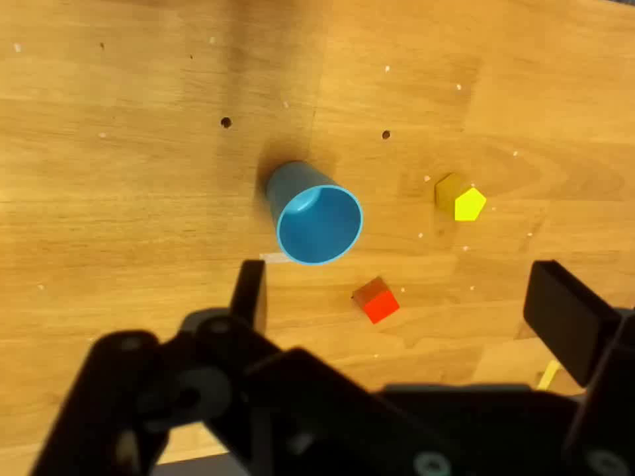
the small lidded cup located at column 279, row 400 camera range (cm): Not found.
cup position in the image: column 321, row 227
